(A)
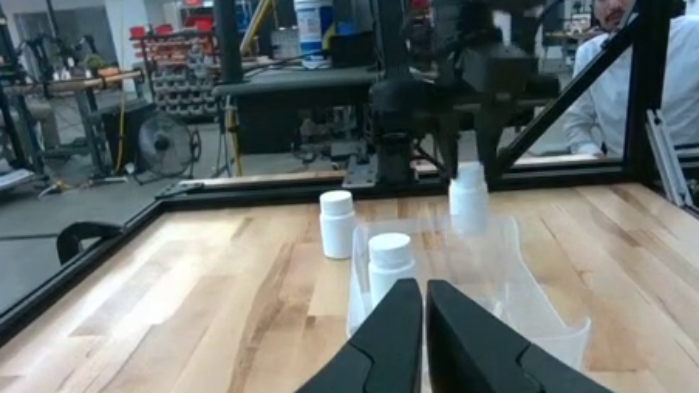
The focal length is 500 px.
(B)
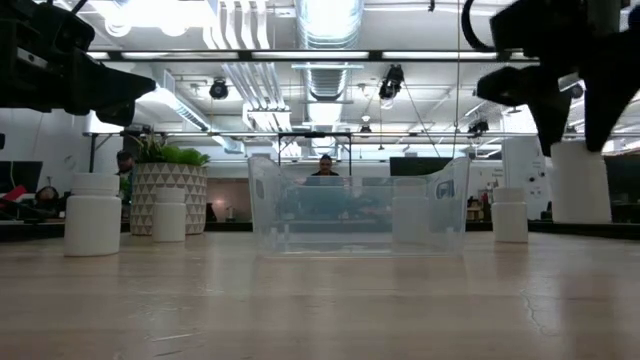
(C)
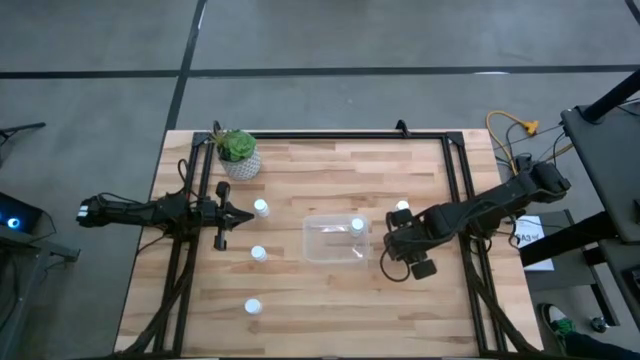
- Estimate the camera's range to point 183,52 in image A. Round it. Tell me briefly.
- The depth is 12 ft.
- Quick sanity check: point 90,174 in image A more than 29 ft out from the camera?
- No
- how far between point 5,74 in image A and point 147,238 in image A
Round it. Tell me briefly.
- Best guess: 11 ft.
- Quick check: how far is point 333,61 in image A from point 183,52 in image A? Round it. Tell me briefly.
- Around 9 ft, point to point.
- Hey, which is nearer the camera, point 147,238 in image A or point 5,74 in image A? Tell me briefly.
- Point 147,238 in image A is closer.
